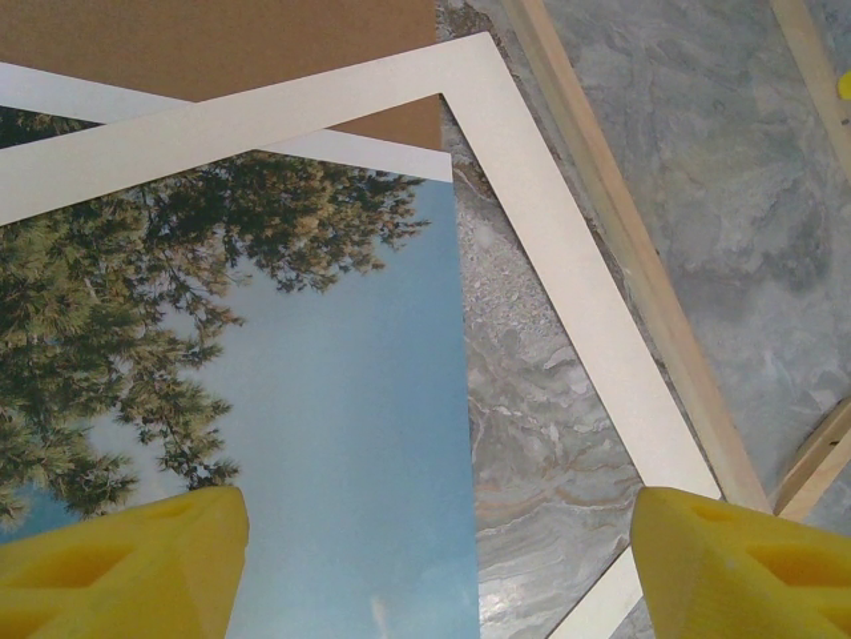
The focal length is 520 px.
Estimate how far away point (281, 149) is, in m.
0.225
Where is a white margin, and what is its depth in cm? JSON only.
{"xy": [60, 172], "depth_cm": 18.5}
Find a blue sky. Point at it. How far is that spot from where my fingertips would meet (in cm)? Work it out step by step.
Where the fingertips would meet: at (439, 516), depth ~ 9.3 cm
Blue sky: at (343, 380), depth ~ 21.8 cm
Ahead = object depth - fingertip depth = 21.8 - 9.3 = 12.5 cm
Right of the fingertips ~ -3.8 cm
Down from the fingertips ~ -1.0 cm
Distance = sqrt(ahead**2 + right**2 + down**2) = sqrt(12.5**2 + (-3.8)**2 + (-1.0)**2) = 13.1 cm
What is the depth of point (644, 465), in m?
0.286
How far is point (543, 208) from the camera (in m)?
0.288
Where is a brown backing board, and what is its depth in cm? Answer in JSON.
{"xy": [188, 49], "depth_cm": 21.5}
